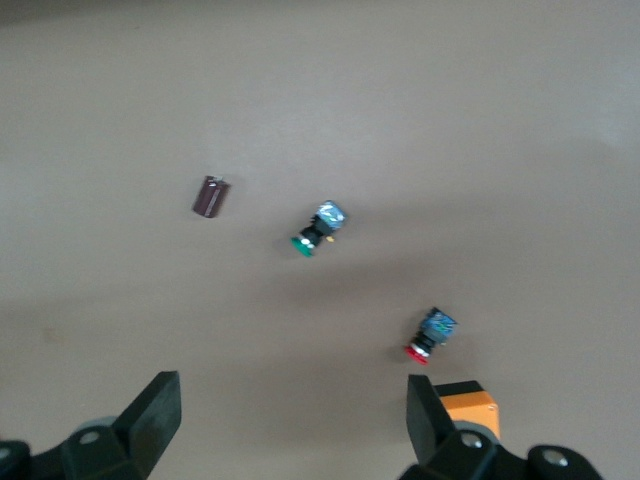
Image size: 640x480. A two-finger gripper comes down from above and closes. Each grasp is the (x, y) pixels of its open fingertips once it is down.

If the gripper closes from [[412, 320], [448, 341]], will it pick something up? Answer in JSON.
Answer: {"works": true}

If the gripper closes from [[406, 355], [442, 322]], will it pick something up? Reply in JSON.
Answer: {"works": false, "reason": "finger_hits_object"}

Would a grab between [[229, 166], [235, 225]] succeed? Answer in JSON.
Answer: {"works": false, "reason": "slips"}

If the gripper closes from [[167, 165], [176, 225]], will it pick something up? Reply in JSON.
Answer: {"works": false, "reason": "misses"}

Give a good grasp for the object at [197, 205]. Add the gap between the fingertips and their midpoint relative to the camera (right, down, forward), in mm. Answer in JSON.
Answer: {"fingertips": [[195, 188], [228, 205]], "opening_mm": 50, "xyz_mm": [-151, -61, 528]}

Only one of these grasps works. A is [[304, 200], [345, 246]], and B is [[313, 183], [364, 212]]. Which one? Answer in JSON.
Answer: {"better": "A", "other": "slips"}

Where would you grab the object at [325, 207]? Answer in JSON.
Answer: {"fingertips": [[304, 214], [336, 243]]}

